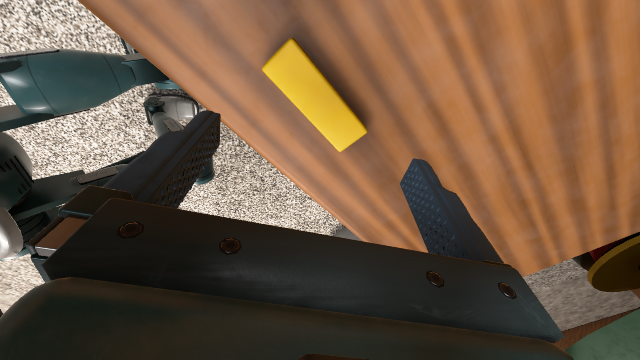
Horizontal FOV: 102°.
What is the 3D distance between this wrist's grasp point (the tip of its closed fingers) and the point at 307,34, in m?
0.206

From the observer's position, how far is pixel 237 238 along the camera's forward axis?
2.37 inches

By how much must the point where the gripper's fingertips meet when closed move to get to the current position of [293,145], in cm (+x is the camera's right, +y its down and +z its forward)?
(-3.7, -3.4, 22.7)

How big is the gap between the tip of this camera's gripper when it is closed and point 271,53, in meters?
0.209

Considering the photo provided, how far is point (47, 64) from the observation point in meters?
0.455

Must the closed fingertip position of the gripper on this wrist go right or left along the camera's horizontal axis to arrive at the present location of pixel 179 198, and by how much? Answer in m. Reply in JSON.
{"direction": "left", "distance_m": 0.055}

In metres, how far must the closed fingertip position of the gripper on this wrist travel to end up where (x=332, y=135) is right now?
0.206

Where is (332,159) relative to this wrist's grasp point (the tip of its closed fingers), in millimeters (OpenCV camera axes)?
(20, -15, 244)

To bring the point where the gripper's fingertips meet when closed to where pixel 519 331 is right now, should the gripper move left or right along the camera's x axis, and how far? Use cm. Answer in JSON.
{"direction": "right", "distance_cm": 4.7}

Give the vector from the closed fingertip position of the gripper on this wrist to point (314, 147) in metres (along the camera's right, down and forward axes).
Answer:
(-0.007, -0.031, 0.230)

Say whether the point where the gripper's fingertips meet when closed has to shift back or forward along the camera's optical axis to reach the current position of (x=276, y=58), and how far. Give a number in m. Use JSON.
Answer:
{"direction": "forward", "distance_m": 0.140}

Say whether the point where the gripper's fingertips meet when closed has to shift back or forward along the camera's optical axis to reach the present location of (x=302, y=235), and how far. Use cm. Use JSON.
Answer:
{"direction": "back", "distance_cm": 8.6}

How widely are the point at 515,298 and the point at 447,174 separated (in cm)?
39.2

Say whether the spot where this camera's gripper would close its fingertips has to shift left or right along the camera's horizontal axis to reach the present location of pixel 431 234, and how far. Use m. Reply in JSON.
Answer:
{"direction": "right", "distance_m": 0.053}

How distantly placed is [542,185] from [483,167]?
127 millimetres

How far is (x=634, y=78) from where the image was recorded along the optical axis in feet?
1.126

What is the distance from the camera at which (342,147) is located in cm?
36.4

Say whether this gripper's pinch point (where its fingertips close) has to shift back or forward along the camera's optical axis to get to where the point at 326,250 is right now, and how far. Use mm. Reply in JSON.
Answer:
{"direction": "back", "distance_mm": 88}

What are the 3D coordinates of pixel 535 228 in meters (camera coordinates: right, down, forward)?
(0.426, 0.096, 0.515)

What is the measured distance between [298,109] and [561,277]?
2.741 meters
